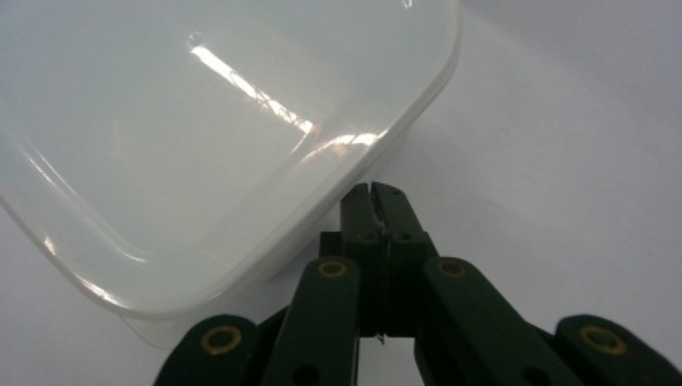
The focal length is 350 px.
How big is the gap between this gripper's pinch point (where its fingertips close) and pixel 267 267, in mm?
57

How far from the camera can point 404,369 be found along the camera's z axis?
14.2 centimetres

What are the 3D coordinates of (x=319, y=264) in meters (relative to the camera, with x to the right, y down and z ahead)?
(-0.004, 0.015, 0.077)

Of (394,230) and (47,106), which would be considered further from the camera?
(47,106)

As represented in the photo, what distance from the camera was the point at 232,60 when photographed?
0.170 m

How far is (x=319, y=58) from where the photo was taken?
16.8cm

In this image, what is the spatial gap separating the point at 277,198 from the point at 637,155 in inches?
6.22

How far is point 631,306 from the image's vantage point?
140 millimetres

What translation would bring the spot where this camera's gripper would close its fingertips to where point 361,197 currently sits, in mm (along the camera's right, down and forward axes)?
(-2, -7, 0)

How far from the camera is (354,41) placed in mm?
169

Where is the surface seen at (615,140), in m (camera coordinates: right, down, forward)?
(0.121, -0.023, 0.153)

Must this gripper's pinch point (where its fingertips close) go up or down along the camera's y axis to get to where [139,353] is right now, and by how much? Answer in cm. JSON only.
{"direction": "down", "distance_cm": 5.9}

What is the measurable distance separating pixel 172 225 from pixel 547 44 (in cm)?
19.1

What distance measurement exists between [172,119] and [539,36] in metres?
0.178

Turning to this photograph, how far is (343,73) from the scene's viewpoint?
166mm

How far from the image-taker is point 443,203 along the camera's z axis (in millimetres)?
151

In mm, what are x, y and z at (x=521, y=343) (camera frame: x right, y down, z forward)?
(28, 23, 53)

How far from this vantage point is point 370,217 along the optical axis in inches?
3.65

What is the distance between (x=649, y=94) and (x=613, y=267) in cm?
8.1

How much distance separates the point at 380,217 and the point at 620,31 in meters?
0.160

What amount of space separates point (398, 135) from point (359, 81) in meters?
0.034

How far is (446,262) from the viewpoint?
75mm

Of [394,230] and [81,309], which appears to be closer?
[394,230]

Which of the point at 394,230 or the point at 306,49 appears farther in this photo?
the point at 306,49

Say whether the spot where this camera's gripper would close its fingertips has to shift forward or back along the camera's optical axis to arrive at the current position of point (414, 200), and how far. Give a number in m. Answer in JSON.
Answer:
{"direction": "forward", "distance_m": 0.039}
